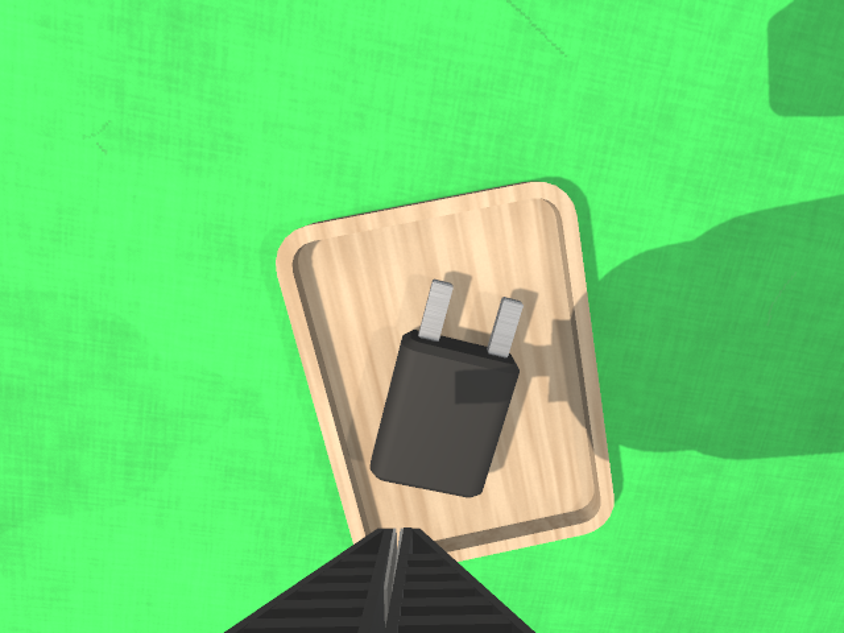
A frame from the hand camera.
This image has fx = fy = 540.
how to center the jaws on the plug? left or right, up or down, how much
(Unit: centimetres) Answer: 0.8 right, 0.3 up
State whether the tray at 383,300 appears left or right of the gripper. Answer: left
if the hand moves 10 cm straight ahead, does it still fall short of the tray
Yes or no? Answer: no
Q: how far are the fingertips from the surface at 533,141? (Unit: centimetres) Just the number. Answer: 12.1
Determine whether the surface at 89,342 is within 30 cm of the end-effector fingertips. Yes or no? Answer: yes
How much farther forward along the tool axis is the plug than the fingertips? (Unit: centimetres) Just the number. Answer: 6.2
